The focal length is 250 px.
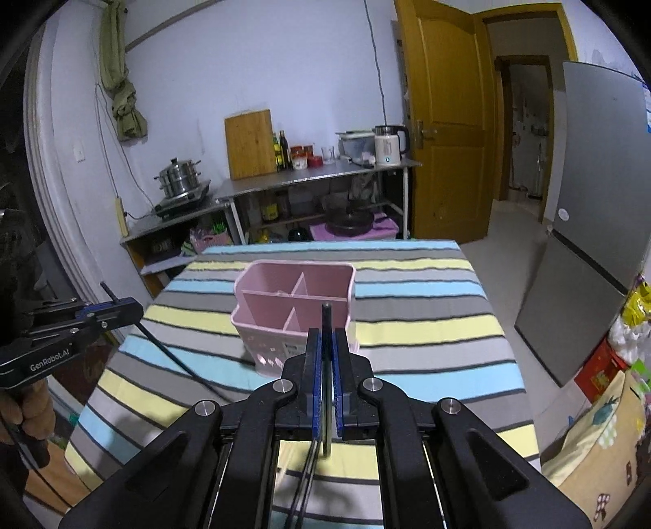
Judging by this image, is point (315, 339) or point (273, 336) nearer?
point (315, 339)

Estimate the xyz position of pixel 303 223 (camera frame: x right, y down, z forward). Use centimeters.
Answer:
(-14.1, -34.8, 172.1)

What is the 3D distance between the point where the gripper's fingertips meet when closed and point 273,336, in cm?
16.4

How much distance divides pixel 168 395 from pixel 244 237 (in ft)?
3.759

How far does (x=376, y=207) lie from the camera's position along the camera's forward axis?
1.687 metres

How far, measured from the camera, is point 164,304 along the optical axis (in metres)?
0.505

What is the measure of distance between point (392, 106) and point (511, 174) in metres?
2.260

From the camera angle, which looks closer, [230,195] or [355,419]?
[355,419]

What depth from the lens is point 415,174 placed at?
145.3cm

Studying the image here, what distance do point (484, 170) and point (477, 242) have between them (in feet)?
2.074

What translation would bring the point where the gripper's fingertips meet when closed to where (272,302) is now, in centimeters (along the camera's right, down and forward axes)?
(-6.6, 0.1, 18.3)

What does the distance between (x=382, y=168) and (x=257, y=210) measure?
0.831m

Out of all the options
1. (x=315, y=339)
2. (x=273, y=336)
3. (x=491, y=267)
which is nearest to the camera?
(x=315, y=339)

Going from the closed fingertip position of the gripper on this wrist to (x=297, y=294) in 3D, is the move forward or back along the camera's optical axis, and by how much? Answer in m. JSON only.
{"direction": "forward", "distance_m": 0.185}

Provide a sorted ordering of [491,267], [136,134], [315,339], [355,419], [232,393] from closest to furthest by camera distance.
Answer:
1. [355,419]
2. [315,339]
3. [232,393]
4. [136,134]
5. [491,267]

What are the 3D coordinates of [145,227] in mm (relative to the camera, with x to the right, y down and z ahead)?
(-1048, -270, 1185)

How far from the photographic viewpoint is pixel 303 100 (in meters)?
1.376

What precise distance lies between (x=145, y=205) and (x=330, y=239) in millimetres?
1351

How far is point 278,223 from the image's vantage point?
163.7 centimetres

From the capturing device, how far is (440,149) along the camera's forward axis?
4.541 ft

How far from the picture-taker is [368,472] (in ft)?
0.695

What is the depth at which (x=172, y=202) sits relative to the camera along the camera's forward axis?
1.166 metres

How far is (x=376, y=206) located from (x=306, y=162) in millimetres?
576

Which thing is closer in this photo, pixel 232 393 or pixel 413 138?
pixel 232 393

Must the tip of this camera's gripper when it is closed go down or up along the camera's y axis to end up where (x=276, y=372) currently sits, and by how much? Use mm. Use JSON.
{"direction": "down", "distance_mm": 105}

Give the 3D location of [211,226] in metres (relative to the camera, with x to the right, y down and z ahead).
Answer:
(-0.636, -0.267, 1.304)

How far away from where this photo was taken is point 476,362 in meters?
0.294
